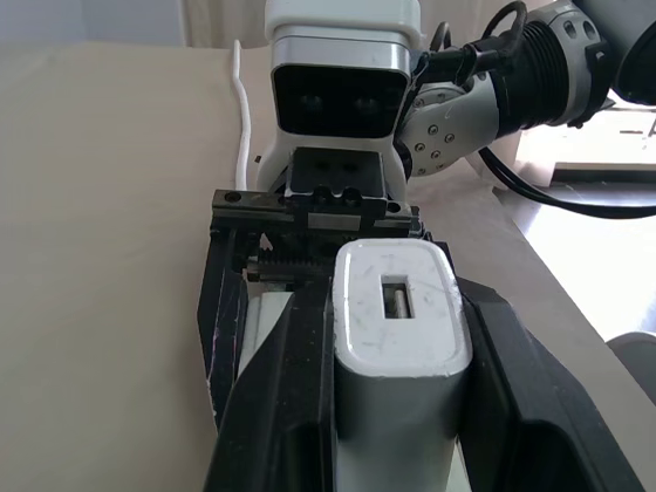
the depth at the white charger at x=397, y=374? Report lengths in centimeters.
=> It's 6.8 cm away.
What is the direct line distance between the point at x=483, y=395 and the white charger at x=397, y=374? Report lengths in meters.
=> roughly 0.013 m
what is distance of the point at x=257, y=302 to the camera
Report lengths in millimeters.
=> Close to 150 mm.
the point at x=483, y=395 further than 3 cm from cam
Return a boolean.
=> True
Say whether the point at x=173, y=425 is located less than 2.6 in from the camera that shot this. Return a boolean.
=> False
